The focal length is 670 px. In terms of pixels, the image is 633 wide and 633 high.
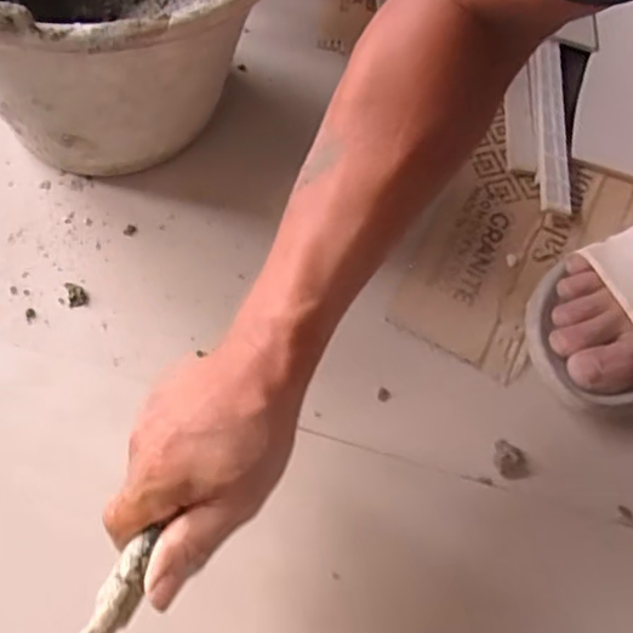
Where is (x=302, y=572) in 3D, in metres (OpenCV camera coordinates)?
(-0.015, 0.155, 0.448)

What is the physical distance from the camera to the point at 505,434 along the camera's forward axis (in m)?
0.51

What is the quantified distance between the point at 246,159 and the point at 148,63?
0.17m

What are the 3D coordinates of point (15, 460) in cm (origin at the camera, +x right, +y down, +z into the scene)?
(-20.7, 9.7, 44.1)

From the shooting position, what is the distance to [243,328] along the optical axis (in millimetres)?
349

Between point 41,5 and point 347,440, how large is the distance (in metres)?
0.41

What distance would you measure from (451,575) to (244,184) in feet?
1.02

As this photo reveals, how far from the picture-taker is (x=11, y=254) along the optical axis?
1.611 feet

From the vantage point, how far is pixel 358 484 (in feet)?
1.54

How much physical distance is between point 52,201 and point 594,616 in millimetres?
465

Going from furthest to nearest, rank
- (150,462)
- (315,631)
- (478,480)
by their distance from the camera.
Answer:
(478,480) > (315,631) > (150,462)

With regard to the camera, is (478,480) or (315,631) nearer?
(315,631)

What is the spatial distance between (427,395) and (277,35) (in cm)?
34.6

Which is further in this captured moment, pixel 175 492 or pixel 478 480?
pixel 478 480

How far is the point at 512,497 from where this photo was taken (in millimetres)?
489

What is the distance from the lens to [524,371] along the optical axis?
0.53 metres

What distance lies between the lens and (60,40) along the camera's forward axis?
1.109 feet

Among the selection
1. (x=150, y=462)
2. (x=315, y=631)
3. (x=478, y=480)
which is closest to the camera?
(x=150, y=462)

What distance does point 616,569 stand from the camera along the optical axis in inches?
19.33

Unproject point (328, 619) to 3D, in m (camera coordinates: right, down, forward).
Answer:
(0.000, 0.179, 0.445)

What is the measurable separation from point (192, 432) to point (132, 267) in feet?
0.71

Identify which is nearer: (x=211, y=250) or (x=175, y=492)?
(x=175, y=492)

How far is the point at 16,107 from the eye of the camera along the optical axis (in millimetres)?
443
